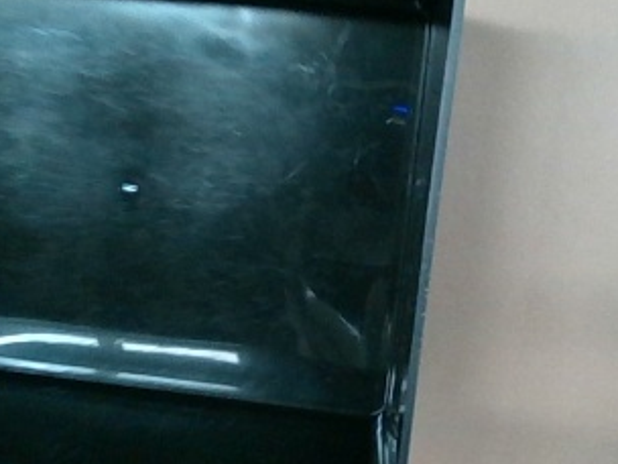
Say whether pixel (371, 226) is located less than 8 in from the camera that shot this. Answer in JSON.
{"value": false}
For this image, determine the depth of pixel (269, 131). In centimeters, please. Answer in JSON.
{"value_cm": 41.6}
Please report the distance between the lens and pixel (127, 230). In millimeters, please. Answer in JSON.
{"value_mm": 434}
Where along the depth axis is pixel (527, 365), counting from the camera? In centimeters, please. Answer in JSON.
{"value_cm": 41.9}
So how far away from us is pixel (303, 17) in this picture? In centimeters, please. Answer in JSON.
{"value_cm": 40.4}
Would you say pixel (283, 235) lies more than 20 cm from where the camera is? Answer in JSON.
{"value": true}
